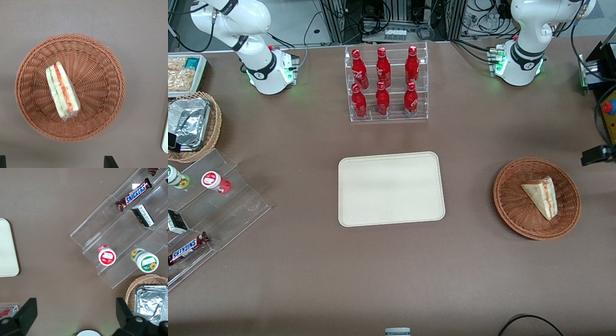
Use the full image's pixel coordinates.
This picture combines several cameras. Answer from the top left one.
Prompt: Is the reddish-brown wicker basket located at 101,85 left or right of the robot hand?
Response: right

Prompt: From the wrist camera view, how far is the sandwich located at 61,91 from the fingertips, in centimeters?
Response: 24.9

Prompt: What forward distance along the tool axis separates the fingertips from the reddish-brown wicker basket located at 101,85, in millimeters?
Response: 329

